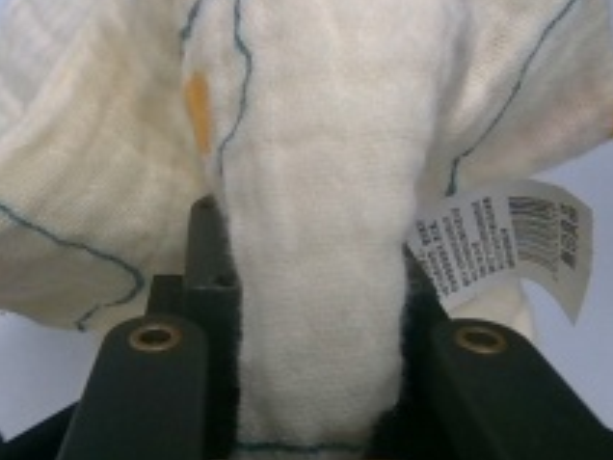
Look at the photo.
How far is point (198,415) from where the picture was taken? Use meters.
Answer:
around 0.061 meters
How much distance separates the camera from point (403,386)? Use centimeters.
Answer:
around 8.4 centimeters
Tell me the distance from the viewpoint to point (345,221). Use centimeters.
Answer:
around 7.7 centimeters
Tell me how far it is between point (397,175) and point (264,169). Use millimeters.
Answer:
around 16 millimeters
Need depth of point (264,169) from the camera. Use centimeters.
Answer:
around 7.9 centimeters
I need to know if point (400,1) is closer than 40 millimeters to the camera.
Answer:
nope
